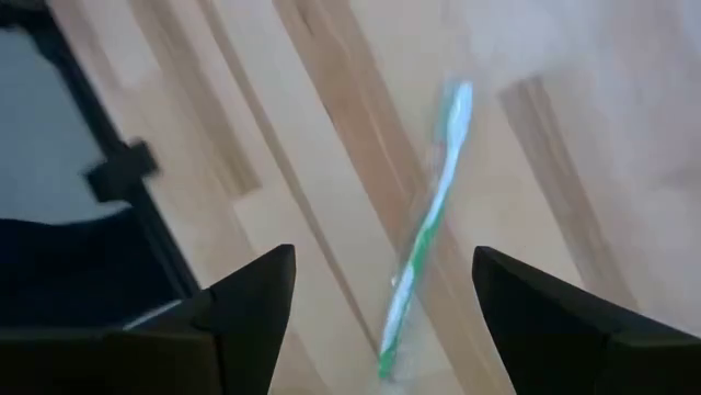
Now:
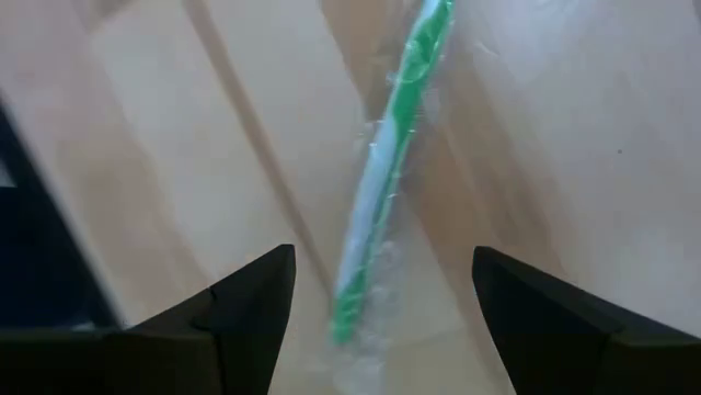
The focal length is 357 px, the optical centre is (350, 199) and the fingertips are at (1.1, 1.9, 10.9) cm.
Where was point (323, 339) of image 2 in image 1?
[371, 378]
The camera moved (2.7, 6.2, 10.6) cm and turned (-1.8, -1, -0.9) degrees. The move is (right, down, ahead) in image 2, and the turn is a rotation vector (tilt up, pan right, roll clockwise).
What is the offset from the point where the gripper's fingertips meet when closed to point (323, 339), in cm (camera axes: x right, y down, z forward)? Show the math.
Match in image 1: (371, 378)
Lens distortion: small
With the camera's turn undone = (371, 378) rotated by (1.8, 1, 0.9) degrees = (374, 365)
Parallax in x = 374 − 323 = 51 px
Pixels from centre = 374 − 350 = 24 px
Depth = (focal length × move right − pixels from centre × move ahead) / parallax = (357 × 2.7 − 24 × 10.6) / 51 = (963.9 − 254.4) / 51 = 709.5 / 51 = 13.9 cm
Right of the camera = (x − centre x) × depth / focal length = (323 − 350) × 13.9 / 357 = -1.1 cm
Down from the camera = (y − centre y) × depth / focal length = (339 − 199) × 13.9 / 357 = 5.5 cm
From the fingertips = (right, down, depth) − fingertips = (-1.1, 5.5, 13.9) − (1.1, 1.9, 10.9) = (-2.2, 3.6, 3.0) cm
Between the fingers? no
